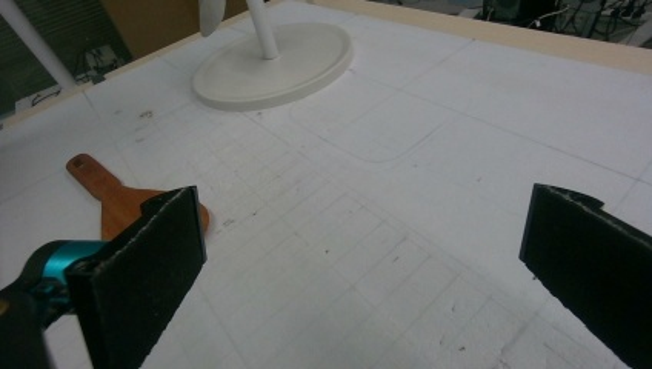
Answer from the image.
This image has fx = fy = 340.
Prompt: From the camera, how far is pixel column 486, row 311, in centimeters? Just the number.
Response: 17.4

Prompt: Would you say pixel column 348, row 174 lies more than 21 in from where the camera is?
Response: Nope.

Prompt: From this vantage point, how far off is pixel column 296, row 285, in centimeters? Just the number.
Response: 20.6

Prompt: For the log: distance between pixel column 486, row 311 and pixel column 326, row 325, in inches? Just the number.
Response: 3.4

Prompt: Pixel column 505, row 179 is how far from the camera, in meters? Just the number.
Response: 0.233

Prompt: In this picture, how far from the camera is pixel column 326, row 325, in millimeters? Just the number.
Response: 185

